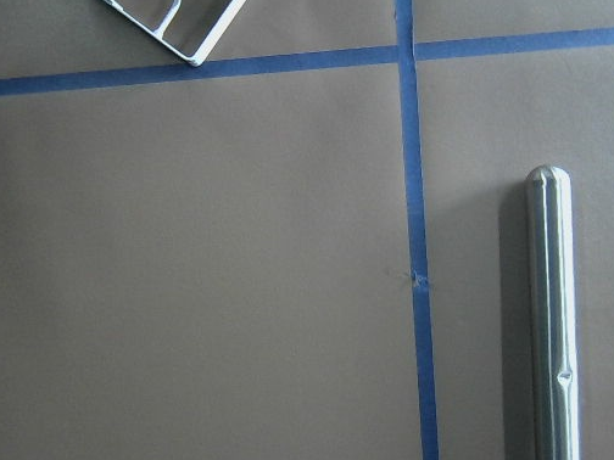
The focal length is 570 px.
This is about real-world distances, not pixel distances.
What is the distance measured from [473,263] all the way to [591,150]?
0.10 meters

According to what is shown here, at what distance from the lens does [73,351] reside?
1.146 ft

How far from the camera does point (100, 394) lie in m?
0.35

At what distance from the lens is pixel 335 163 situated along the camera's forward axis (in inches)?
13.28

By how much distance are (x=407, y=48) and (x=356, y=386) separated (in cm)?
20.3

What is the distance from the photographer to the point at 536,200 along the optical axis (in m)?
0.32

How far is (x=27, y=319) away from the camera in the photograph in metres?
0.35

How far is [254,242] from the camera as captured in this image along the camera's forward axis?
0.34 m

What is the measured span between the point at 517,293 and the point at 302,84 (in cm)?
17.7

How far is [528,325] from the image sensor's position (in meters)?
0.33

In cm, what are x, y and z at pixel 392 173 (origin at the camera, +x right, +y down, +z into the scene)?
(5.1, -3.3, 33.6)

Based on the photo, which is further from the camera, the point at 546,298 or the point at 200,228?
the point at 200,228

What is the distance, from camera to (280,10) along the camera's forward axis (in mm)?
336

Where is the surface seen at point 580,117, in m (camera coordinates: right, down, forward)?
(0.159, -0.066, 0.328)

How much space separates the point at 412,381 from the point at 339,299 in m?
0.07

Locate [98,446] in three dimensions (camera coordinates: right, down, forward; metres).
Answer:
(-0.130, 0.134, 0.350)

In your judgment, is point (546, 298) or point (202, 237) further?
point (202, 237)

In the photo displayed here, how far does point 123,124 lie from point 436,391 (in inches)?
9.72

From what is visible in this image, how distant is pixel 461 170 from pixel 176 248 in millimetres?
176

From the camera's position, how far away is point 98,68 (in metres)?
0.34
